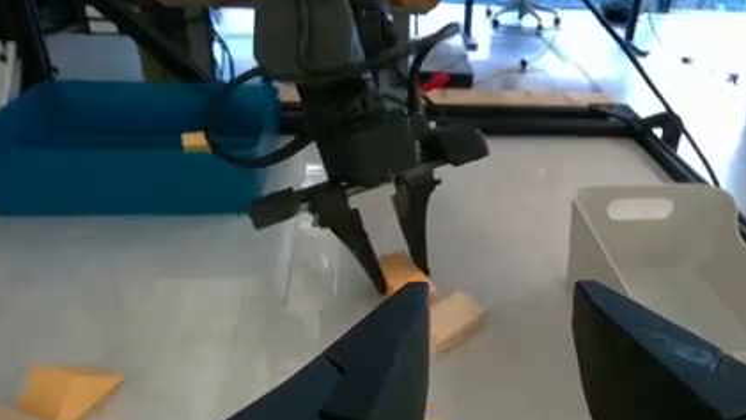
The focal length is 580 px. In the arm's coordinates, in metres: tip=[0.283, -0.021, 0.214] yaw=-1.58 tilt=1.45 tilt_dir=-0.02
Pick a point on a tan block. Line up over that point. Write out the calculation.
Tan block: pixel (458, 314)
Going straight down, the gripper lands: below the picture
Offset right in the picture ≈ 0.001 m
Offset up in the picture ≈ 0.254 m
Picture right, in the arm's axes = (cos(yaw), sin(yaw)) = (cos(-1.58), sin(-1.58)) = (-0.009, -1.000)
Picture up, in the arm's axes = (-sin(yaw), cos(yaw)) = (1.000, -0.009)
Move = offset right × picture right + offset up × picture up = 0.001 × (-0.009, -1.000) + 0.254 × (1.000, -0.009) = (0.254, -0.003) m
Goal = tip + move = (0.283, -0.021) + (0.254, -0.003) = (0.537, -0.024) m
Length of the move = √(0.254² + (-0.003)²) = 0.254 m
Already lined up (within 0.02 m)? 0.254 ≥ 0.02, so no
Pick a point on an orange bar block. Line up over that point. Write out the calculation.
Orange bar block: pixel (399, 268)
Going straight down, the gripper lands: below the picture
Offset right in the picture ≈ -0.046 m
Offset up in the picture ≈ 0.292 m
Picture right, in the arm's axes = (cos(yaw), sin(yaw)) = (cos(-1.58), sin(-1.58)) = (-0.009, -1.000)
Picture up, in the arm's axes = (-sin(yaw), cos(yaw)) = (1.000, -0.009)
Move = offset right × picture right + offset up × picture up = -0.046 × (-0.009, -1.000) + 0.292 × (1.000, -0.009) = (0.292, 0.043) m
Goal = tip + move = (0.283, -0.021) + (0.292, 0.043) = (0.575, 0.022) m
Length of the move = √(0.292² + 0.043²) = 0.295 m
Already lined up (within 0.02 m)? 0.295 ≥ 0.02, so no
